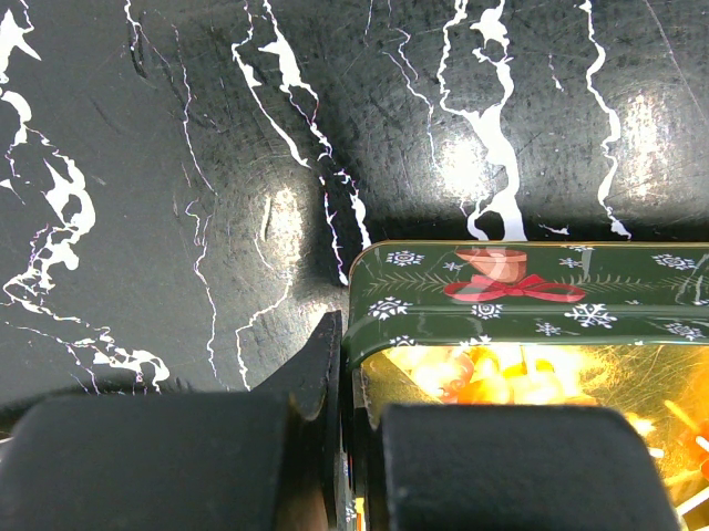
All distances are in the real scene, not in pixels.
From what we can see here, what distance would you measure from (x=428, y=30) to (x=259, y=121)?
61mm

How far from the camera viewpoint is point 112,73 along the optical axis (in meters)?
0.14

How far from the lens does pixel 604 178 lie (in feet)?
0.49

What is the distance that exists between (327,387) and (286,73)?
0.10 metres

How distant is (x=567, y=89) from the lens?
0.14 meters

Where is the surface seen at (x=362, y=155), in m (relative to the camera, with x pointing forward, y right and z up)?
(0.148, 0.002, 0.039)

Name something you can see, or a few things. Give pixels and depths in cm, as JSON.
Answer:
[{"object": "gold tin", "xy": [521, 293], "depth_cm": 10.7}]

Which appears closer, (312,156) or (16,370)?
(312,156)

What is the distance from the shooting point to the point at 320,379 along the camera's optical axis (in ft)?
0.29

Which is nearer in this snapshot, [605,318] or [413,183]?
[605,318]

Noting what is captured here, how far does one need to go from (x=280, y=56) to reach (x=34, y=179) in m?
0.10

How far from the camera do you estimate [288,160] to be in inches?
5.86

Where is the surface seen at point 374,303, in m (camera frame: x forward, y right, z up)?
(0.110, 0.005, -0.009)

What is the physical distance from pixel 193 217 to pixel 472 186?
0.10 m

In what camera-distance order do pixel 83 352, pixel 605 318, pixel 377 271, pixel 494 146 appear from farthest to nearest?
pixel 83 352 → pixel 494 146 → pixel 377 271 → pixel 605 318

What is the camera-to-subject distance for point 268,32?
0.13 metres

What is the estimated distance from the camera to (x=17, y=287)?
16.7cm

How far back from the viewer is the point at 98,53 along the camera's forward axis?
0.14 m
